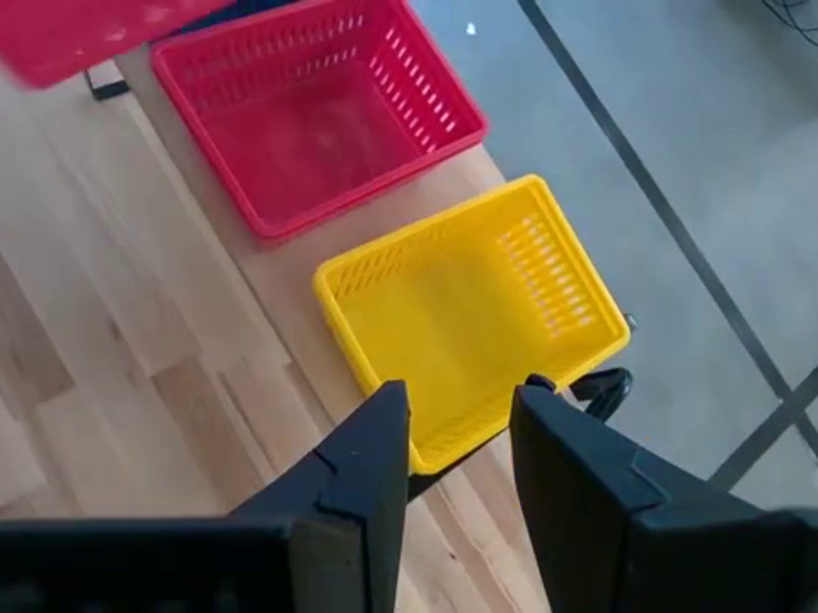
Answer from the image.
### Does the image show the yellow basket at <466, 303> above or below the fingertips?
above

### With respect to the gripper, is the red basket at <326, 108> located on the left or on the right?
left

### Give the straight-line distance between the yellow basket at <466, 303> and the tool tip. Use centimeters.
24.7 centimeters

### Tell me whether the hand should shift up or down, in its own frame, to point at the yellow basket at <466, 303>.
down

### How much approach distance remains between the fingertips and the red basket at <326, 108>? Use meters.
0.287 meters

